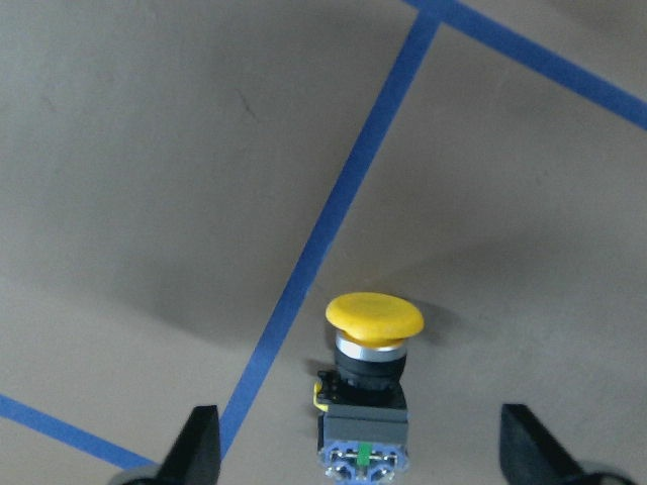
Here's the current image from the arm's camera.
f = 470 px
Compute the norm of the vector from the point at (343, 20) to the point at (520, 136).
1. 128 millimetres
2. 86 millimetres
2.

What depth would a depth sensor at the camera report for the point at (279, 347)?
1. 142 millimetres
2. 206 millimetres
2.

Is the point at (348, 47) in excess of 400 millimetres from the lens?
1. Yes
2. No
2.

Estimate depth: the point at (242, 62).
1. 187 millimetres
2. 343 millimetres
1.

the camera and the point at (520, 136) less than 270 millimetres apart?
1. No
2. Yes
2.

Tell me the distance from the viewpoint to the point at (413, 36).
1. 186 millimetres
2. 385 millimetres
1.

